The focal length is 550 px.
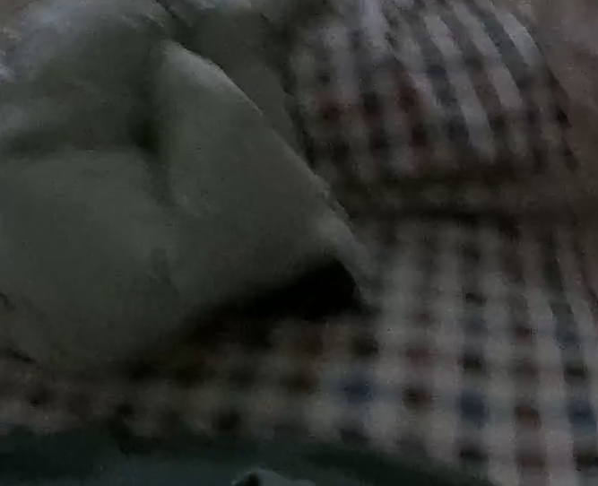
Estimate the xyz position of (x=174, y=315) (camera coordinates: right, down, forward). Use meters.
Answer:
(-0.099, 0.056, 0.427)

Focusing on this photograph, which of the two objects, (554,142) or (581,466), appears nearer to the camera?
(581,466)

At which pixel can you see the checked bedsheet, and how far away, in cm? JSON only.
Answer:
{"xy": [476, 368], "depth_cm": 46.5}

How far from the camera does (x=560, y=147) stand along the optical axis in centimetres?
60.3

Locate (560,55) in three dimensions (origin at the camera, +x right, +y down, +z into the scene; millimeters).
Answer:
(321, -248, 606)

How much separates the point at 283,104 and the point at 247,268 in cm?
26.9

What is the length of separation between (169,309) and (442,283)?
0.960 feet

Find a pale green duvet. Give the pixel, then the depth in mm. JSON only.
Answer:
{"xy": [117, 171], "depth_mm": 440}

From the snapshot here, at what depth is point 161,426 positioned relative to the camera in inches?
17.10

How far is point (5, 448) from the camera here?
1.304ft

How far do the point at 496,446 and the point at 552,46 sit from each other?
19.53 inches

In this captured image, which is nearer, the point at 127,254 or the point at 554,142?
the point at 127,254

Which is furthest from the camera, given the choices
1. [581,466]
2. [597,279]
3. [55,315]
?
[597,279]

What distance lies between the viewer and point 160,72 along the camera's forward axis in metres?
0.492

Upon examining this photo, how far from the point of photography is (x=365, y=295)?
551mm

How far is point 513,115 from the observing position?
598mm

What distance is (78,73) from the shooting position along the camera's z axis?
0.444 m

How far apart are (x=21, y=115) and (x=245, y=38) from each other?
0.285 meters

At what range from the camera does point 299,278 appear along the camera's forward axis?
0.494 meters
